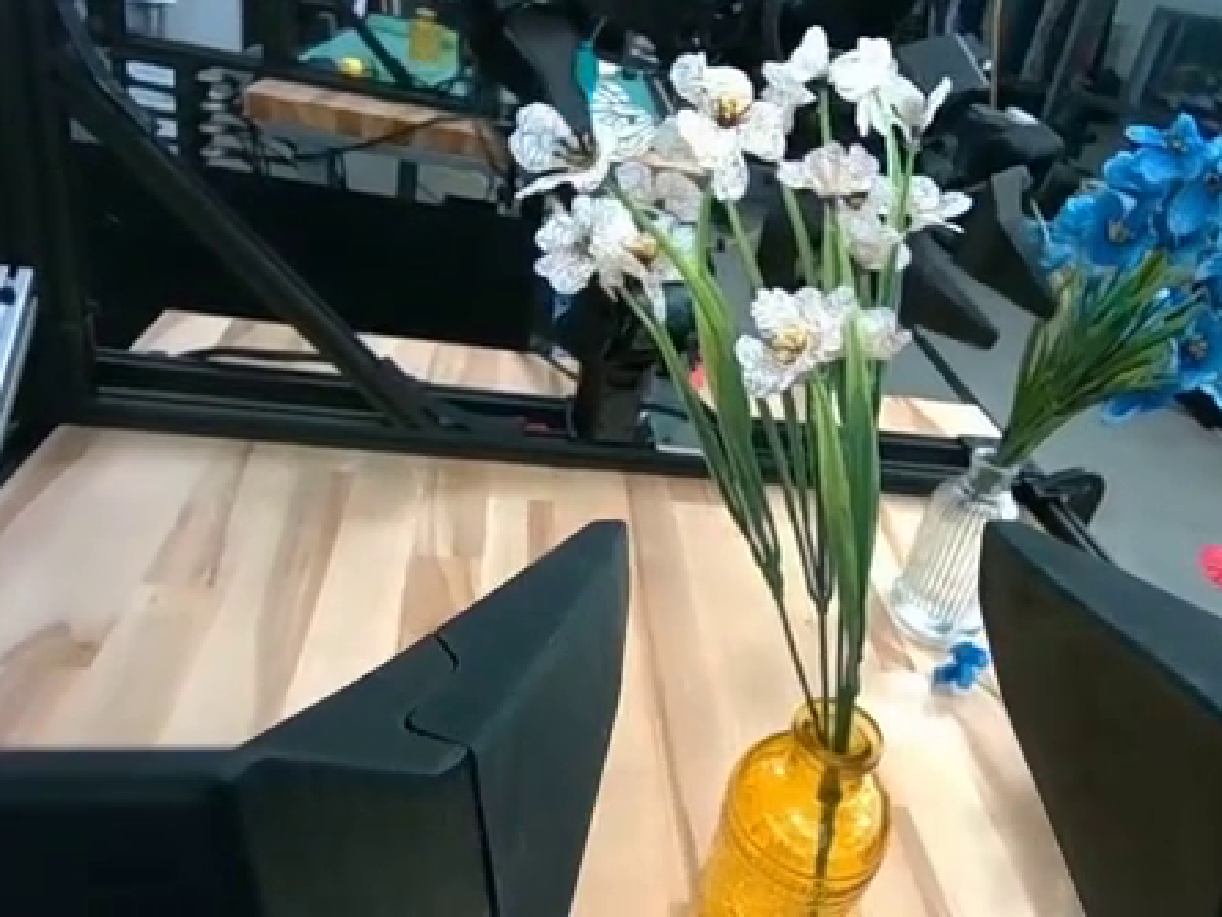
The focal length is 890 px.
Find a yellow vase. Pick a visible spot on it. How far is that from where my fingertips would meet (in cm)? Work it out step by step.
Where the fingertips would meet: at (828, 568), depth ~ 10.9 cm
Yellow vase: at (781, 846), depth ~ 31.9 cm
Ahead = object depth - fingertip depth = 31.9 - 10.9 = 21.0 cm
Right of the fingertips ~ 0.4 cm
Down from the fingertips ~ 13.6 cm
Straight-line distance = sqrt(ahead**2 + right**2 + down**2) = sqrt(21.0**2 + 0.4**2 + 13.6**2) = 25.0 cm
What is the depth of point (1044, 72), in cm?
487.9
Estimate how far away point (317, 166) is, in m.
1.54
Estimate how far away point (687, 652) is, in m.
0.52
